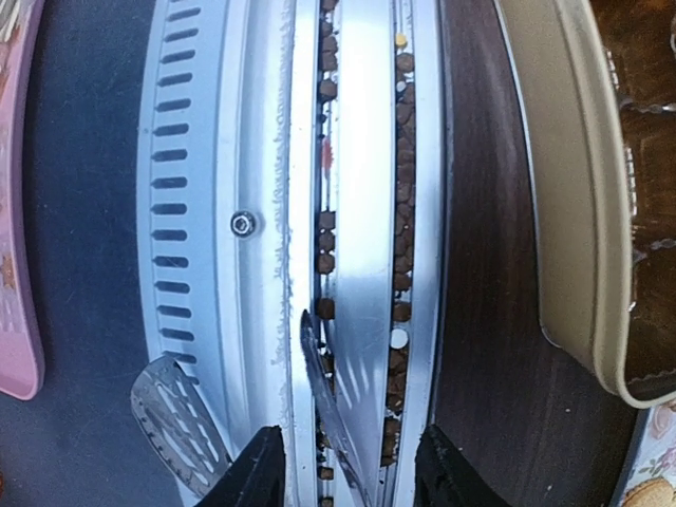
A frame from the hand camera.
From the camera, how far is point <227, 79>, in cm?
Estimated at 13.0 centimeters.

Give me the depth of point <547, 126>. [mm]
Close to 106 millimeters.

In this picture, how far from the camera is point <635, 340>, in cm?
Somewhere near 10.7 centimeters.

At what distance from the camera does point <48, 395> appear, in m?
Approximately 0.159 meters.

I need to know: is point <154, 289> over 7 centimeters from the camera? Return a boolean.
True

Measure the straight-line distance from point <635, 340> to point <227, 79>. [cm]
It comes to 19.6 centimeters.

